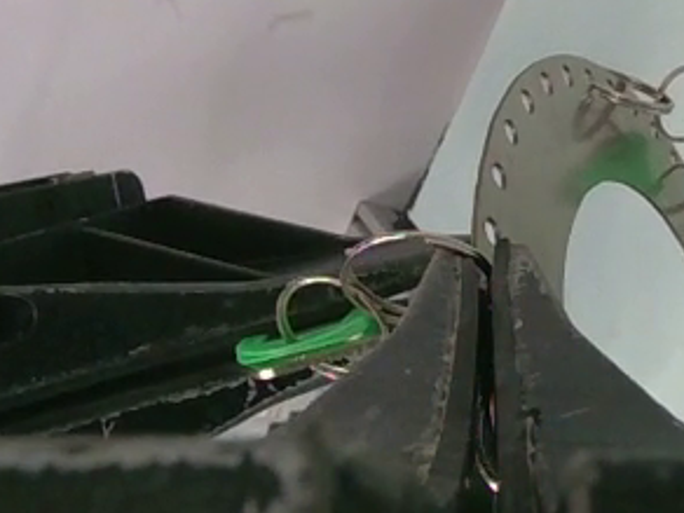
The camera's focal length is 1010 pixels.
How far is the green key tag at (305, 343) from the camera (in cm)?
16.7
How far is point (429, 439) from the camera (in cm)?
7.9
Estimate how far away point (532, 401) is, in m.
0.087
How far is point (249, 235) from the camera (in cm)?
20.8
